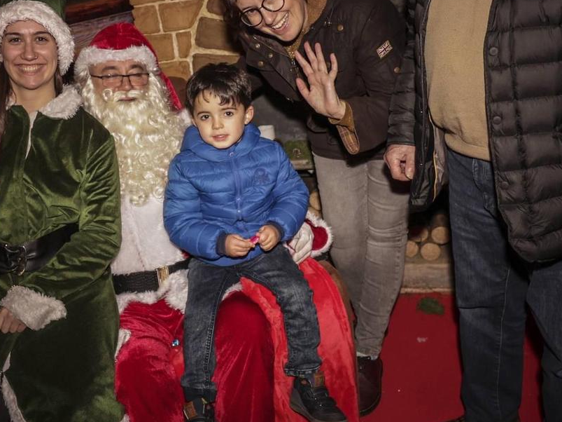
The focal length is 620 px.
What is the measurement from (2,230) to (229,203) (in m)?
0.92

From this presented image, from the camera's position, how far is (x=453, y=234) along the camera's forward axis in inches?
99.4

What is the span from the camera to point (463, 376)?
2802 mm

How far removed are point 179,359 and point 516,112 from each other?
1540 millimetres

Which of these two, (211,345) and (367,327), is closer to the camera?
(211,345)

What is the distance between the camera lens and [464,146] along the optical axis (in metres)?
2.24

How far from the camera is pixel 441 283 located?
4.04m

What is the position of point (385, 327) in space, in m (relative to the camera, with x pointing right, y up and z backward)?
(0.50, -0.55, -3.24)

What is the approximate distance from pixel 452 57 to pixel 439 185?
55 centimetres

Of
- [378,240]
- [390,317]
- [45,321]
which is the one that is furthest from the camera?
[390,317]

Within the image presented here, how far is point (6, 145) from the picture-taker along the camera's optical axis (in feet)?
8.06

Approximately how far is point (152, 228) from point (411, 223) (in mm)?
2008

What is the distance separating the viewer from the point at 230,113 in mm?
2495

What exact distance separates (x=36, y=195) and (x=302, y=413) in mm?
1360

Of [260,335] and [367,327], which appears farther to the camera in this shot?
[367,327]

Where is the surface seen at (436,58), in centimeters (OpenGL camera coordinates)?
(52, 53, -213)

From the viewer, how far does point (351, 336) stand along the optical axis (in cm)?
268

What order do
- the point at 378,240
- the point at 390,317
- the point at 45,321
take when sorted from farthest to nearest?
the point at 390,317 → the point at 378,240 → the point at 45,321

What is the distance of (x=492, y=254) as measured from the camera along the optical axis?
2.45 m

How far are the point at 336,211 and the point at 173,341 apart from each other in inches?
40.1

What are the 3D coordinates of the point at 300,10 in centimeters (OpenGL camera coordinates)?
(8, 84, -253)

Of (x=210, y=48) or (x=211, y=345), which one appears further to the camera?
(x=210, y=48)

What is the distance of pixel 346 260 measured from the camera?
10.5 feet
